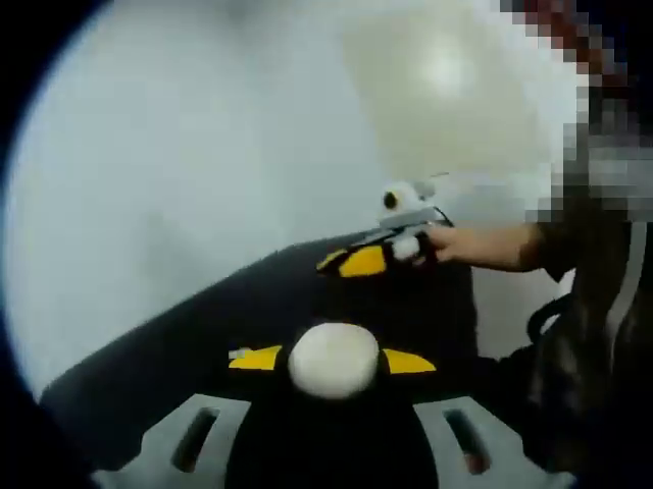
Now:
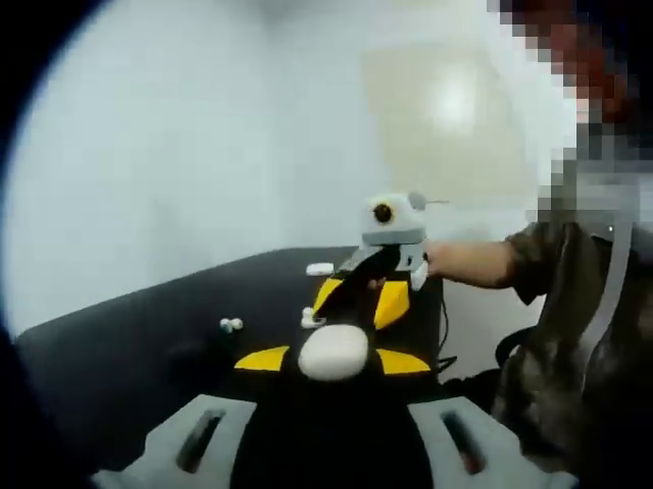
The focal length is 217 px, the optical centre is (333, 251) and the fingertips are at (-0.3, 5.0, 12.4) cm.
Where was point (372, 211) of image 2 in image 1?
[382, 199]
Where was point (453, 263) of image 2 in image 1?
[470, 247]
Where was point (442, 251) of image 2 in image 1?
[455, 236]
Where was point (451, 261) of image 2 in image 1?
[467, 246]
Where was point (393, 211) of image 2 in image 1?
[398, 199]
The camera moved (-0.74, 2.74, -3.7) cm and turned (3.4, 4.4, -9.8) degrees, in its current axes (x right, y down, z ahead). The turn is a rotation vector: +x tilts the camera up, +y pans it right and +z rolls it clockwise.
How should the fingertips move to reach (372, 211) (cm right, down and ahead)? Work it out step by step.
Same point in image 1: (382, 199)
Lens distortion: small
Without the rotation = (382, 199) rotated by (-3.4, -4.4, 9.8) degrees = (371, 220)
Disparity in y = 220 - 211 = 9 px, too small to triangulate
Estimated depth ≈ 25.5 cm
Right of the camera ≈ 4.7 cm
Down from the camera ≈ -4.8 cm
Offset = (right, down, depth) - fingertips = (4.7, -4.8, 25.5) - (-0.3, 5.0, 12.4) = (5.0, -9.8, 13.1) cm
Between the fingers? no
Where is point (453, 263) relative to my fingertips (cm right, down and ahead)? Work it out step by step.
Same point in image 1: (470, 247)
Lens distortion: too large to triangulate
Estimated depth ≈ 30.5 cm
Right of the camera ≈ 19.0 cm
Down from the camera ≈ 1.9 cm
Offset = (right, down, depth) - fingertips = (19.0, 1.9, 30.5) - (-0.3, 5.0, 12.4) = (19.3, -3.1, 18.1) cm
Between the fingers? no
